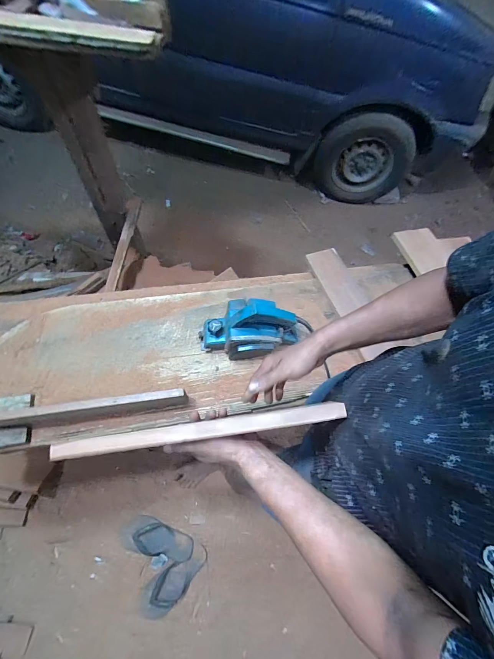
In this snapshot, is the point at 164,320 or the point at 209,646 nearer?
the point at 164,320

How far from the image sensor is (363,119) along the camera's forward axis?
1.836 metres

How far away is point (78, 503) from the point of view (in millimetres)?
1158

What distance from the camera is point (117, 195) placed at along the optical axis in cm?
107.1

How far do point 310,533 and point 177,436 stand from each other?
21.1cm

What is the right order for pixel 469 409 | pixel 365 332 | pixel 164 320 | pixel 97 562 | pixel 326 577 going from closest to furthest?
1. pixel 469 409
2. pixel 326 577
3. pixel 365 332
4. pixel 164 320
5. pixel 97 562

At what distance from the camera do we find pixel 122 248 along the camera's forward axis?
1110mm

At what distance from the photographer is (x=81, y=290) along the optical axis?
118.0cm

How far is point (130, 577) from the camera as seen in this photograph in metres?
1.073

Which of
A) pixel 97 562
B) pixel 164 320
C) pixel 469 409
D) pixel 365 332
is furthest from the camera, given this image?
pixel 97 562

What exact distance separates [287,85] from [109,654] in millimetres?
2752

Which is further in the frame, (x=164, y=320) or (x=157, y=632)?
(x=157, y=632)

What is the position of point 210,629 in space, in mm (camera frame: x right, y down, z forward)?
(-131, 1084, 1037)

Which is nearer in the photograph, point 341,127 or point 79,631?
point 79,631

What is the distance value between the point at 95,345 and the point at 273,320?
496 mm

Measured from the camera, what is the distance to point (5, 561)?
41.62 inches

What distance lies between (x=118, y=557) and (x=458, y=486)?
131.1 centimetres

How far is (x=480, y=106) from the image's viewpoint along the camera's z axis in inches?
74.55

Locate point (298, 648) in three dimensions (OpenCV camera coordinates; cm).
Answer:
(18.9, 116.1, 104.5)

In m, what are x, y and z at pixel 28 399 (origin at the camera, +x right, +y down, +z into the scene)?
(-0.543, 0.174, 0.715)

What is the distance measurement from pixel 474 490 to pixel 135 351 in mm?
754

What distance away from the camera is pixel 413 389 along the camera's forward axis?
0.337m

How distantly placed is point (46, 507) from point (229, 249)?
1.665 metres
